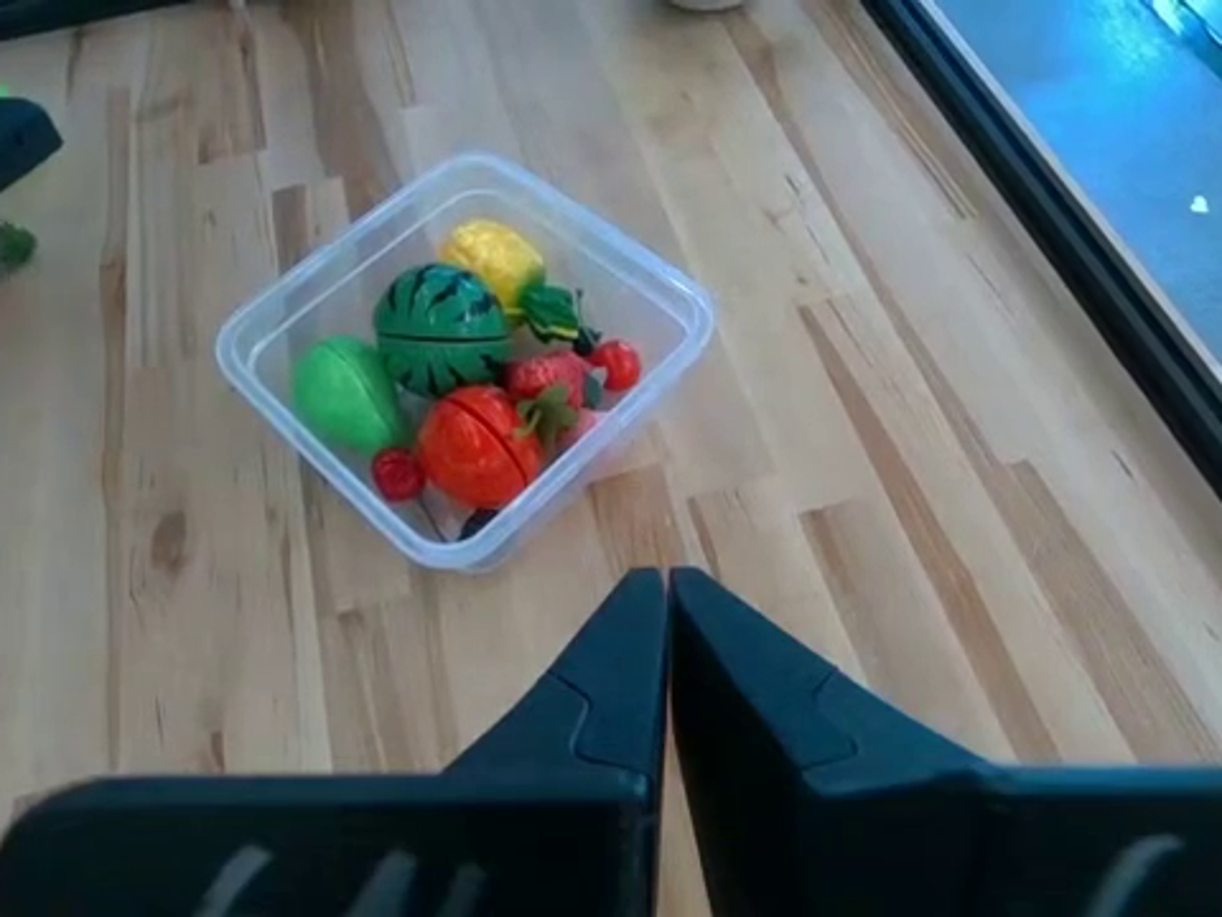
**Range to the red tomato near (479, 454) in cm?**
35.0 centimetres

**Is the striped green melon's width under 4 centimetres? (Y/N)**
N

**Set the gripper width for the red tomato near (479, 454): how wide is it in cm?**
5.1 centimetres

